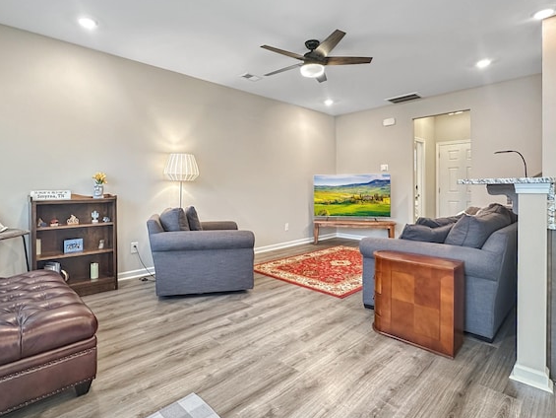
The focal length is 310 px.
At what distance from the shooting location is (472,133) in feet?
17.1

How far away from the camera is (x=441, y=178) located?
23.1ft

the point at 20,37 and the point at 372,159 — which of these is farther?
the point at 372,159

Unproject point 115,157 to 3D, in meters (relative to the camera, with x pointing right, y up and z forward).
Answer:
(-2.01, 0.64, 3.70)

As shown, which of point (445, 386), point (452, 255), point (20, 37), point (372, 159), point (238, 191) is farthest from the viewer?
point (372, 159)

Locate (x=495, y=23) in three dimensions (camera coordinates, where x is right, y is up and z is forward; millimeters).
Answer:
(2161, 1854, 3120)

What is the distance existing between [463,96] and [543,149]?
8.32 ft

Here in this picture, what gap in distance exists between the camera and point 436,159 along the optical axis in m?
7.16

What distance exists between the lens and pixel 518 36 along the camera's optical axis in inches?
135

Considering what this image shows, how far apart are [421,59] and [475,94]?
5.93ft

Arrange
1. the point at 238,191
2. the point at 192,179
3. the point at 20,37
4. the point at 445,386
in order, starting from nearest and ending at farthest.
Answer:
1. the point at 445,386
2. the point at 20,37
3. the point at 192,179
4. the point at 238,191

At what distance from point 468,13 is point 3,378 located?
4324mm

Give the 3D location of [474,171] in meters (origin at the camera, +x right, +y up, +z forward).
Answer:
(3.22, 0.63, 5.21)

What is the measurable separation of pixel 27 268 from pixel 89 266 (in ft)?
1.90

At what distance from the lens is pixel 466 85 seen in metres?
5.01

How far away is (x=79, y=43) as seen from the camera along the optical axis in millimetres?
3321

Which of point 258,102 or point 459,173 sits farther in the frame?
point 459,173

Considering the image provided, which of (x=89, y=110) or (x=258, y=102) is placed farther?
(x=258, y=102)

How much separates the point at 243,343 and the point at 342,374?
75 centimetres

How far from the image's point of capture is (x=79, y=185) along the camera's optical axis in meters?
3.43

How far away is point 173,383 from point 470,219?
2.40 meters

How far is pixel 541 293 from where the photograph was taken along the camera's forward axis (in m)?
1.86

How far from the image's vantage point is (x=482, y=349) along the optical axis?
90.5 inches
